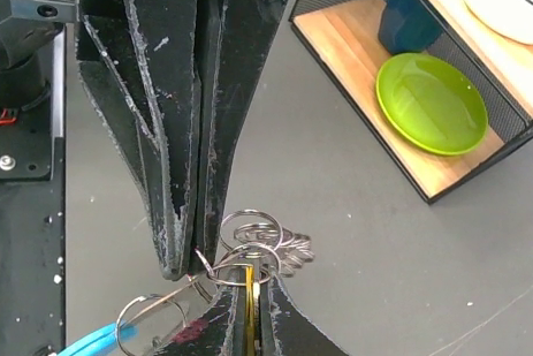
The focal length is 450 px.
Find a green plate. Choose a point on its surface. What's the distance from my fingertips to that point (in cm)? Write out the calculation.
Where the fingertips would meet: pixel (256, 278), depth ≈ 14.9 cm
Green plate: pixel (431, 103), depth ≈ 55.2 cm
Forward = object depth − fingertip depth = 55.2 − 14.9 = 40.3 cm
Right of the fingertips ≈ 20.4 cm
Down from the fingertips ≈ -16.0 cm
Total distance = √(forward² + right² + down²) = √(40.3² + 20.4² + (-16.0)²) = 47.9 cm
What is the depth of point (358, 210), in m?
0.496
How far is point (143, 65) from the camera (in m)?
0.103
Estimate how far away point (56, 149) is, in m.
0.434
